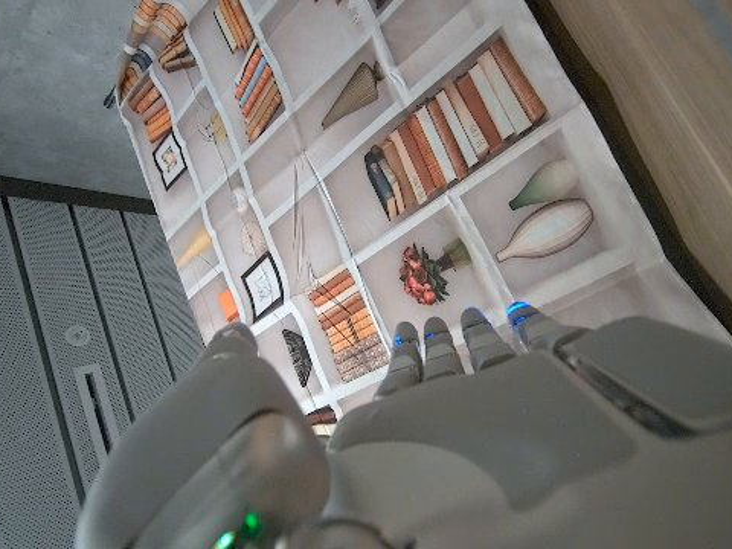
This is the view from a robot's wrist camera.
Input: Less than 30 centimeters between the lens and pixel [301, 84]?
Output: No.
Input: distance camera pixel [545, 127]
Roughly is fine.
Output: Roughly 46 centimeters.
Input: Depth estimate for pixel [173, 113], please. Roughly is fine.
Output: Roughly 81 centimeters.
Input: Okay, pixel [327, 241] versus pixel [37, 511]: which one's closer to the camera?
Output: Pixel [327, 241].
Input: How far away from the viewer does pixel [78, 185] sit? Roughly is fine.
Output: Roughly 137 centimeters.
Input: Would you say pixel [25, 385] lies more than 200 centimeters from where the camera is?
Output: No.
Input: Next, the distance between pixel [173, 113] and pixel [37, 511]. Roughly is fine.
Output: Roughly 105 centimeters.
